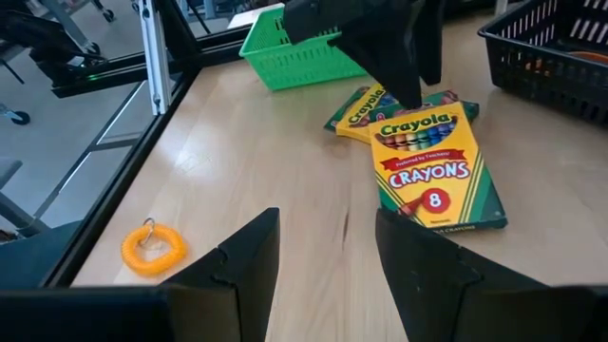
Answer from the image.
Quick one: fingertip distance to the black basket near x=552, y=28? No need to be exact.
Distance is 31 centimeters.
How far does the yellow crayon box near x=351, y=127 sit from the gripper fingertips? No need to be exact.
Something like 17 centimeters.
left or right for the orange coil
My answer: left.
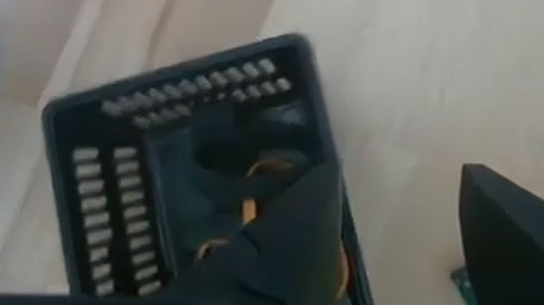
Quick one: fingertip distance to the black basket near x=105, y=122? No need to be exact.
Distance is 17 centimeters.
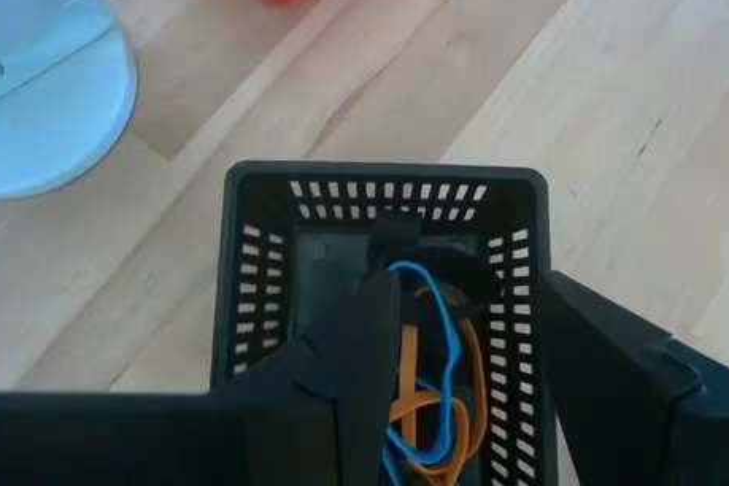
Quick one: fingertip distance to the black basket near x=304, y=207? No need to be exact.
Distance is 12 centimeters.
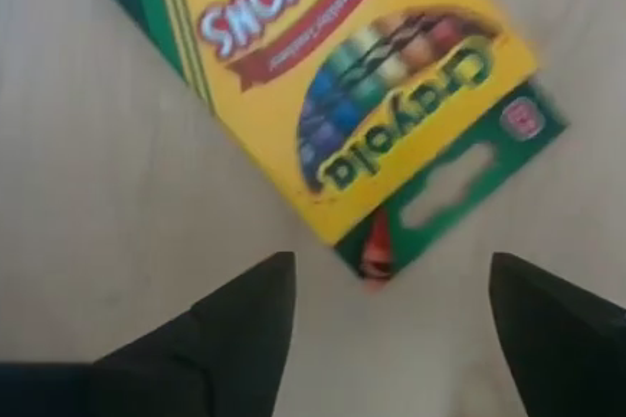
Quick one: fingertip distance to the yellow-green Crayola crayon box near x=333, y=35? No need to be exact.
Distance is 6 centimeters.
